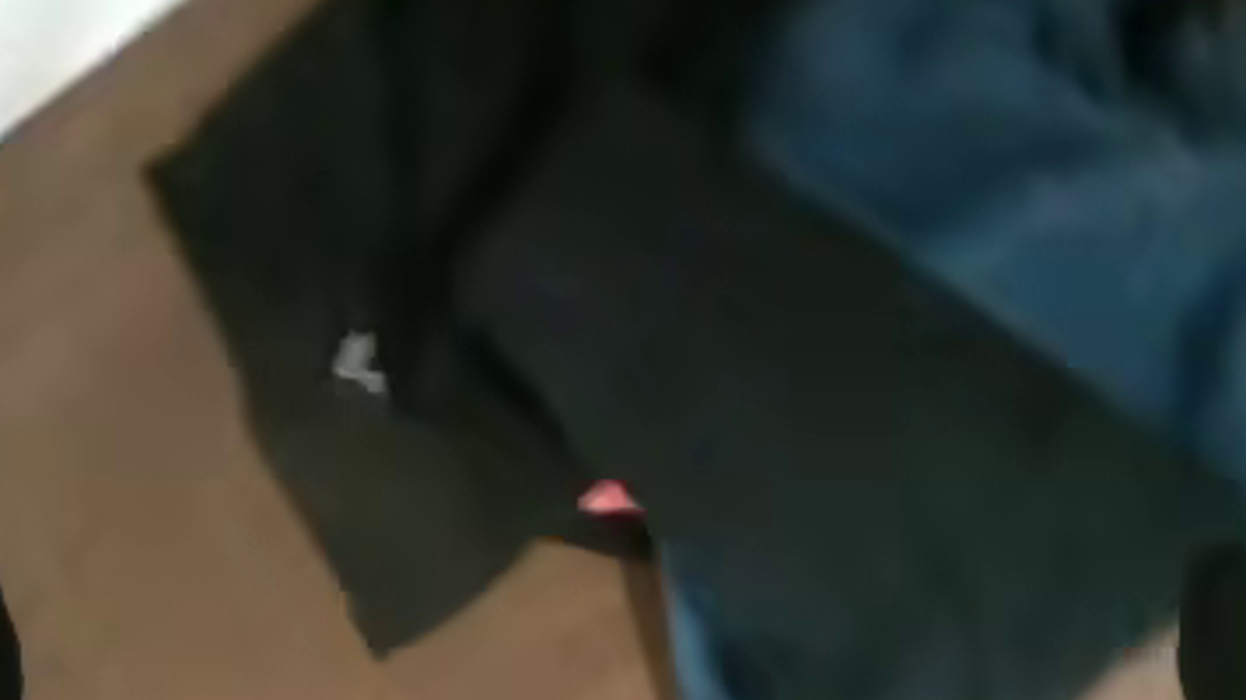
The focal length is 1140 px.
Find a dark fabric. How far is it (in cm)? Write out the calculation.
Position in the image: (932, 530)
Edge pixels: (476, 257), (1091, 684)
Apparent size = sqrt((1091 - 476)^2 + (684 - 257)^2) = 749 px
Real size: about 23.8 cm
Distance from the camera = focal length * real size / apparent size = 1140 * 23.8 / 749 = 36.2 cm
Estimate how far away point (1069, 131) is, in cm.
38.1
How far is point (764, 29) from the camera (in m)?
0.415
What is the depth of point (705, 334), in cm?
36.7
